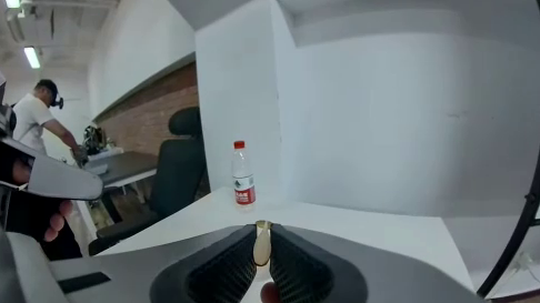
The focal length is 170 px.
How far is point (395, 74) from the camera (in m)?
0.46
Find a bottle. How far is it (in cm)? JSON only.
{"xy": [243, 182], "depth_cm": 45.5}
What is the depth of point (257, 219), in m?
0.45
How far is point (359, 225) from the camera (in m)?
0.36
